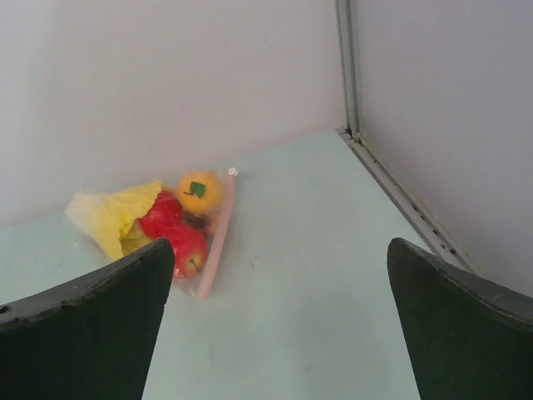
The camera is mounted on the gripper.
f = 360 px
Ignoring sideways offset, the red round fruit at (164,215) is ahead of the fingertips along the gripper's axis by 0.246 meters.
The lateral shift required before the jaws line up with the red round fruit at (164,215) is 0.171 meters left.
